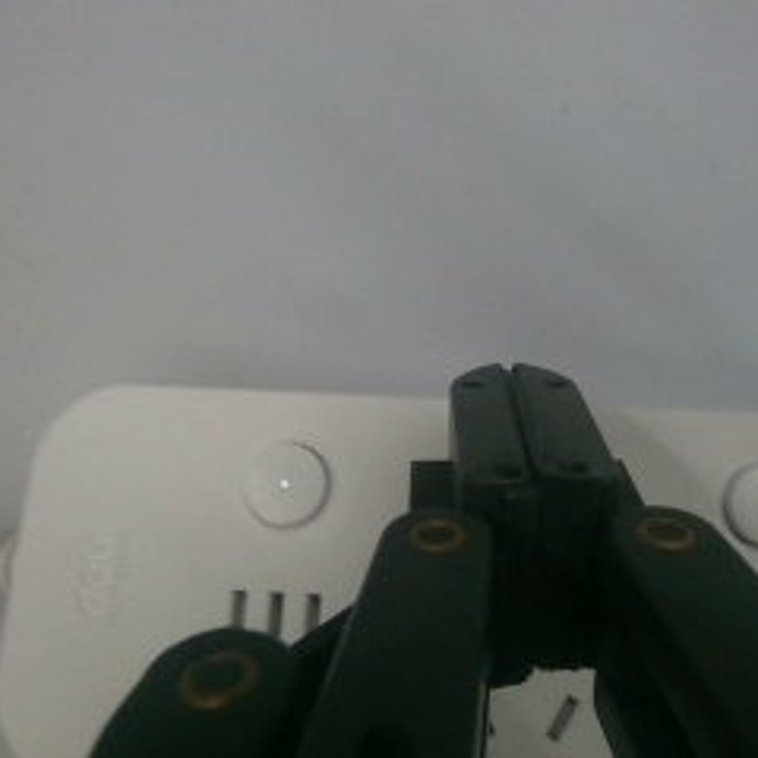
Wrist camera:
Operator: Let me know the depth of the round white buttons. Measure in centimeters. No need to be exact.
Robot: Roughly 12 centimetres.
